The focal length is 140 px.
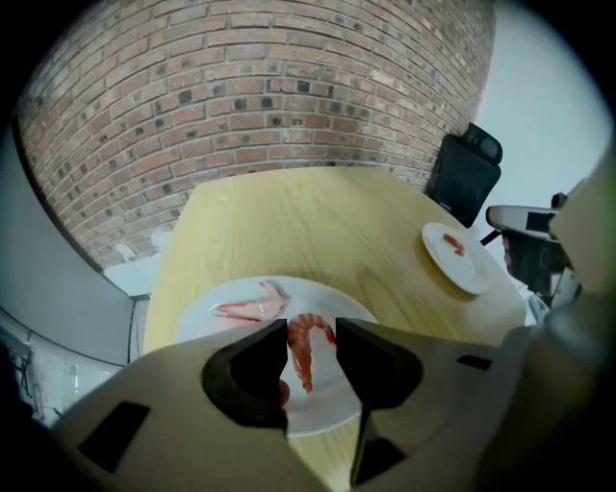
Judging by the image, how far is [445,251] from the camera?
0.192 metres

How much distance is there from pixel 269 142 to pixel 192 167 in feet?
0.978

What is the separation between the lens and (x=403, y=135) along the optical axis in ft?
1.821

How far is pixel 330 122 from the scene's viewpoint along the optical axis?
0.456m

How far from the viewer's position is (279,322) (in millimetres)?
90

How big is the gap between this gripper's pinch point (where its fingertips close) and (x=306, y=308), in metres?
0.021

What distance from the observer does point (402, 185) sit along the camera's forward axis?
0.375 m

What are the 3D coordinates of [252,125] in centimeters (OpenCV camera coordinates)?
(-19.7, -41.5, 38.9)

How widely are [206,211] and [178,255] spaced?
0.102 m

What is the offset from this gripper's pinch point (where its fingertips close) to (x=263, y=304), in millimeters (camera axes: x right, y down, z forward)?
(-51, -1, 14)

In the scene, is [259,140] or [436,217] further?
[259,140]

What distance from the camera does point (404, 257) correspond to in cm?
18.5

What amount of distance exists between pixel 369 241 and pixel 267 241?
0.142m

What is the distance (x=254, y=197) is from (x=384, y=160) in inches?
28.59

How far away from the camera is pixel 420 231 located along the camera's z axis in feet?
0.751

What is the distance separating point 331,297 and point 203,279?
5.65 inches

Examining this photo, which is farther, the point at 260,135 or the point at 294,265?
the point at 260,135

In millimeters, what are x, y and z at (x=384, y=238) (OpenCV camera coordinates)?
(113, -12, 207)

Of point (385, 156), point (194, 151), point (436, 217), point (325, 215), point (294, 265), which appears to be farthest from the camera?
point (385, 156)

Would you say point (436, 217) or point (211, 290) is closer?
point (211, 290)

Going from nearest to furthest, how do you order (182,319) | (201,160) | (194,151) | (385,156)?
1. (182,319)
2. (194,151)
3. (201,160)
4. (385,156)

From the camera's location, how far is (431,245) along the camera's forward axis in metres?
0.194

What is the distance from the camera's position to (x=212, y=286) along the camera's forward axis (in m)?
0.138

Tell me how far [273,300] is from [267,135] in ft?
1.820

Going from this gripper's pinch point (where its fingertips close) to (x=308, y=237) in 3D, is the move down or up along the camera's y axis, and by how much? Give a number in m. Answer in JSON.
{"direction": "up", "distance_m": 0.066}

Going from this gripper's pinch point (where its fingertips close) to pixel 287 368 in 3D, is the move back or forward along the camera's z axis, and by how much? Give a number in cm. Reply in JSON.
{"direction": "back", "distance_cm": 1.7}

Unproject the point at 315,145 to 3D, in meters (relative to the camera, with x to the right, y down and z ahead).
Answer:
(0.019, -0.408, 0.513)
